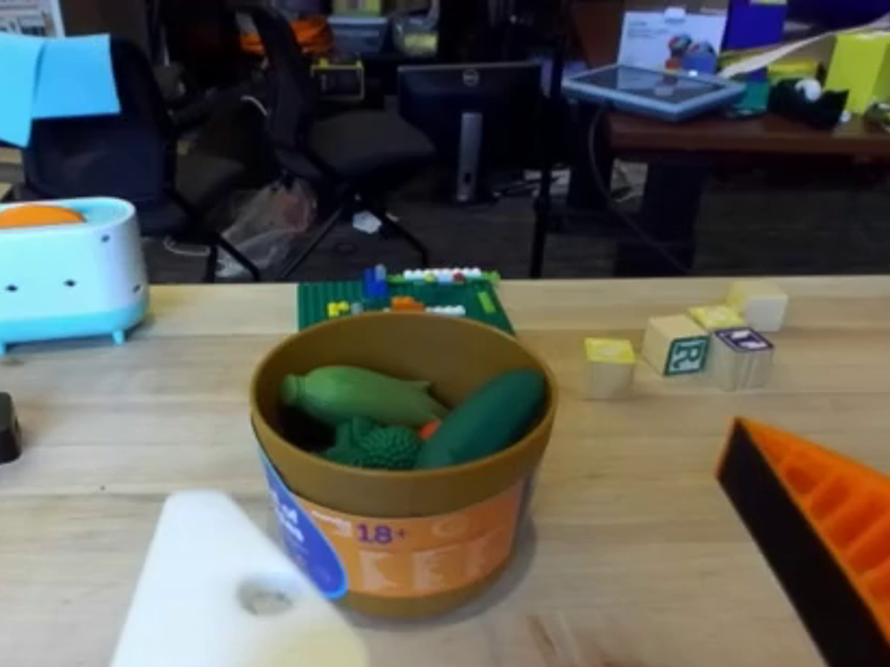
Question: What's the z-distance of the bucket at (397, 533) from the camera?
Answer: approximately 330 mm

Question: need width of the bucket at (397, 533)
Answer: approximately 119 mm

